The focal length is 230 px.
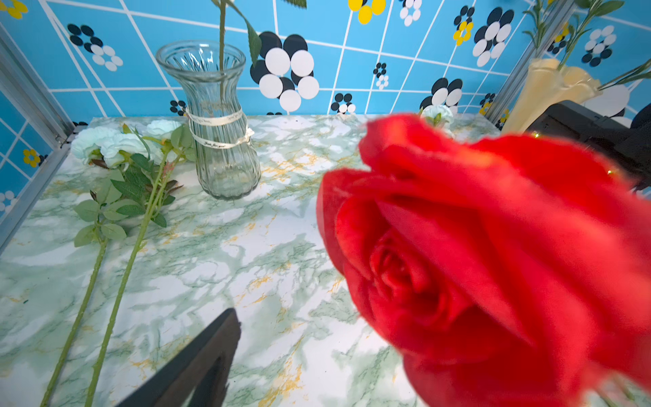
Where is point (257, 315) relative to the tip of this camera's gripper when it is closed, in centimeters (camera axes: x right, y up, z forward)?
(-10.6, -10.5, 20.8)

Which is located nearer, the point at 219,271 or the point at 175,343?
the point at 175,343

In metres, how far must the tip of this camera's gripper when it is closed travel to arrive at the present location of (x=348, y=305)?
0.258

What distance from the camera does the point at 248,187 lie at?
41.7cm

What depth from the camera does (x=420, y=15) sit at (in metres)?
0.549

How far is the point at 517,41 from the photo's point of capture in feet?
2.221

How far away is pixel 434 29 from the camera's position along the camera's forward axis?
0.582 meters

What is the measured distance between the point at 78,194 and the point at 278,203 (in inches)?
12.61

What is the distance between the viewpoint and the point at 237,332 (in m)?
0.100

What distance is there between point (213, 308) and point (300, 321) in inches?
4.56

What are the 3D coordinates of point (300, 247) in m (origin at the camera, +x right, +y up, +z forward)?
(-0.060, -0.087, 0.377)

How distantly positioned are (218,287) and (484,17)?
82.9 centimetres

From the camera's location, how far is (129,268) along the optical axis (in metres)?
0.283

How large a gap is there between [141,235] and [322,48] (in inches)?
19.67

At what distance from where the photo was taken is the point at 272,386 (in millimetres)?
260

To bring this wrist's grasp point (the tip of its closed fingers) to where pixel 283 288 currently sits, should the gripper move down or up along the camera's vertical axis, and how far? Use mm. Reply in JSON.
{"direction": "down", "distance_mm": 82}

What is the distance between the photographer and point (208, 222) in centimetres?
37.9

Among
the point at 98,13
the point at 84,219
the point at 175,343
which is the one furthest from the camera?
the point at 98,13

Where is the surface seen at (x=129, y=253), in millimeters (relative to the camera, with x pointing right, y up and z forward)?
(-299, -84, 328)

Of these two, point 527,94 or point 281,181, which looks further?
point 527,94

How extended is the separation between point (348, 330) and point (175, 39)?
589 millimetres

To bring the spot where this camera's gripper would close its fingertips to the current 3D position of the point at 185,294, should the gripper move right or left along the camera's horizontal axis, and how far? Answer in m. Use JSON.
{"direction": "left", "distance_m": 0.204}

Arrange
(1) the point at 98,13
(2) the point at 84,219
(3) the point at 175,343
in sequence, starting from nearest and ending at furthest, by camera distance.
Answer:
1. (3) the point at 175,343
2. (2) the point at 84,219
3. (1) the point at 98,13

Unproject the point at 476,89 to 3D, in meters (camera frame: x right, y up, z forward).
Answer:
(0.467, 0.317, 0.762)

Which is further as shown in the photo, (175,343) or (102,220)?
(102,220)

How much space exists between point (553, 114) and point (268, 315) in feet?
1.491

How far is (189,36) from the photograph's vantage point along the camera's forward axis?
1.491 feet
